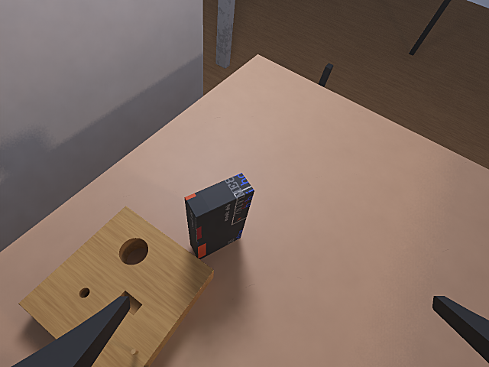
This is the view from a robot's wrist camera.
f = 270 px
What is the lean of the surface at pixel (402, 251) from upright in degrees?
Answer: 90°.
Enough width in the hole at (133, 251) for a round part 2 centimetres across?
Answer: Yep.
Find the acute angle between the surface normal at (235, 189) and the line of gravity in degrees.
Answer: 0°.
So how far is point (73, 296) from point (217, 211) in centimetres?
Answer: 24 centimetres.
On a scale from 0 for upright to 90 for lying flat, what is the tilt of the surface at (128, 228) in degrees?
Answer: 90°.
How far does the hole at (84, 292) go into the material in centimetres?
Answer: 2 centimetres.
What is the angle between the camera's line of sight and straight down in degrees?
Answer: 34°.
